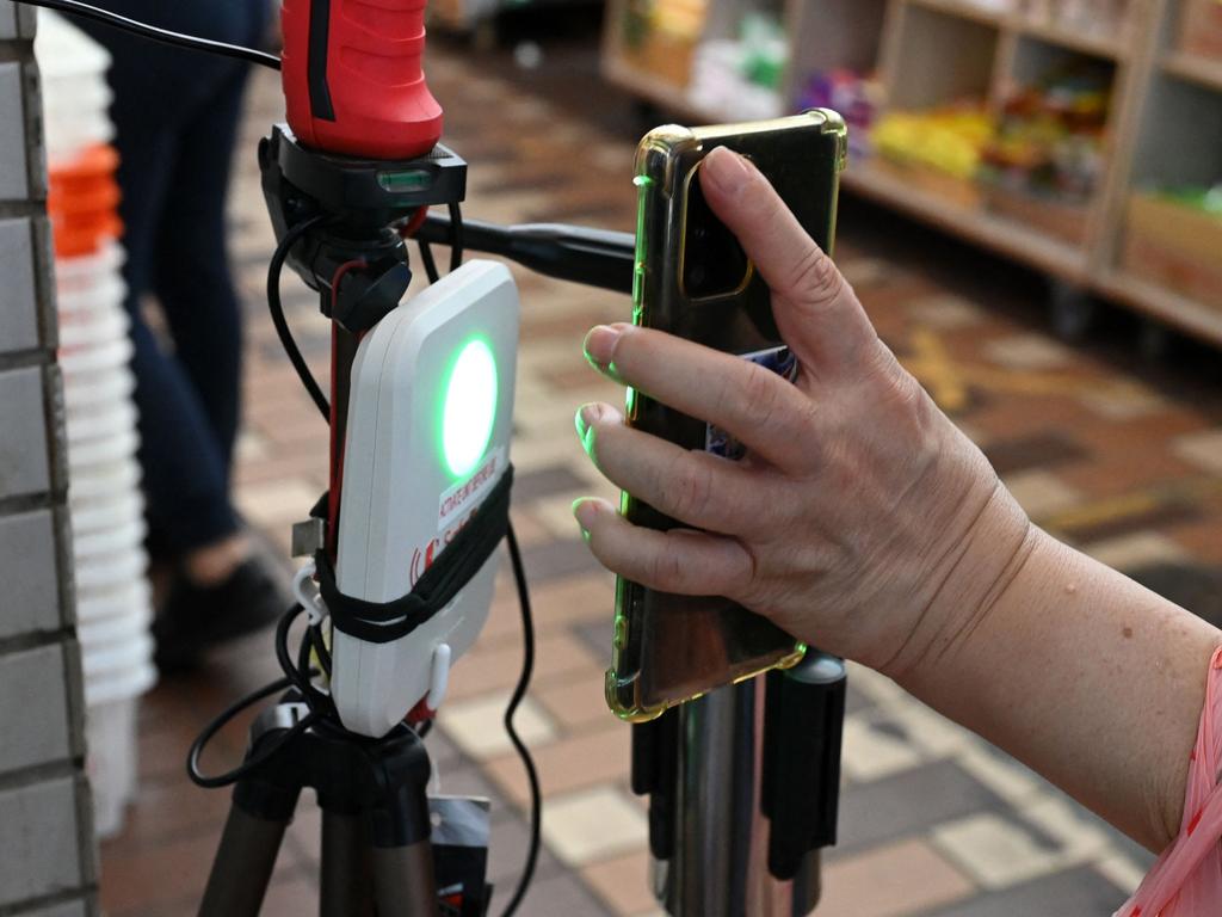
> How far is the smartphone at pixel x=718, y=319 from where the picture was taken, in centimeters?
Its depth is about 71.7 centimeters.
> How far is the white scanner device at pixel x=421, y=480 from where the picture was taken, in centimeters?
Its depth is about 73.4 centimeters.
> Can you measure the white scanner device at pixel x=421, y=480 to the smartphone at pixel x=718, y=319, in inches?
Estimated: 3.8 inches.
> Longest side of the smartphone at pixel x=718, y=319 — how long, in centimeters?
Somewhere around 16.6 centimeters.
